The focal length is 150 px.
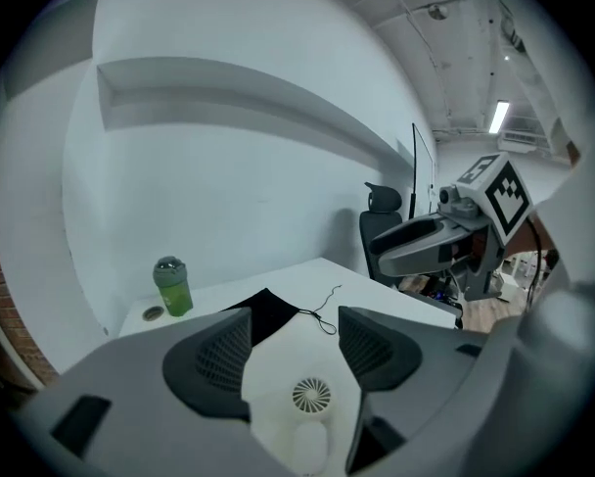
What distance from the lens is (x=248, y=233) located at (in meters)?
0.576

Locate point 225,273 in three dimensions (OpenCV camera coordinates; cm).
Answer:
(-28.8, 14.3, 55.0)

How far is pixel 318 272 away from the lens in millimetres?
599

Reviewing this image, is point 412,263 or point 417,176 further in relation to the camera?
point 417,176

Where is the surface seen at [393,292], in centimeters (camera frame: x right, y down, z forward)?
(32.9, 18.5, 44.0)

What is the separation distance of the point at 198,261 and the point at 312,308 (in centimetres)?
42.8

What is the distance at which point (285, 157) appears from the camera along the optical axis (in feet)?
1.942

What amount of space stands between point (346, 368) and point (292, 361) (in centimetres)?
10.4

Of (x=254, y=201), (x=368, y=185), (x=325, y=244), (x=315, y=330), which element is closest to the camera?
(x=315, y=330)

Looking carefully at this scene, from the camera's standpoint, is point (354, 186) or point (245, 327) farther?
point (354, 186)

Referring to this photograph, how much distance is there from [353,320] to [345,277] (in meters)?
0.520

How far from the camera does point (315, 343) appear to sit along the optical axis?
0.913ft

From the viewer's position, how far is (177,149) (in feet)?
1.165

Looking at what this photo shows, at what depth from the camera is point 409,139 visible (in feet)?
3.695

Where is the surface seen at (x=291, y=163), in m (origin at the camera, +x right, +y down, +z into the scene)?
(-0.028, -0.337, 0.616)

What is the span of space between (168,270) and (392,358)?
0.421 m

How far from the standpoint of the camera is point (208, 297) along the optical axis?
0.407 meters

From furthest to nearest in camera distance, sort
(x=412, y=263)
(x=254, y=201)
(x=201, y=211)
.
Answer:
(x=254, y=201) > (x=201, y=211) > (x=412, y=263)

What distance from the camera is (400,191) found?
1.498m

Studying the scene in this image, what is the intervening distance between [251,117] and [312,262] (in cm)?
68.2

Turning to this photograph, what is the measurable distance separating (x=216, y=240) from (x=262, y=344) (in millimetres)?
391

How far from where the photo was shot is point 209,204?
1.528 feet

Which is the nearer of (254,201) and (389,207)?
(254,201)
